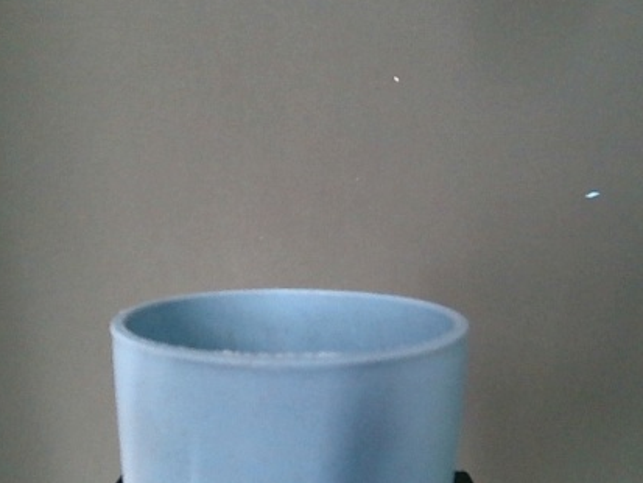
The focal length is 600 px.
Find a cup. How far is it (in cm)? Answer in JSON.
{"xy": [290, 419], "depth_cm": 10.2}
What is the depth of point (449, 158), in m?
0.419
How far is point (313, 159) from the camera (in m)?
0.425
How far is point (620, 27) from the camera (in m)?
0.377
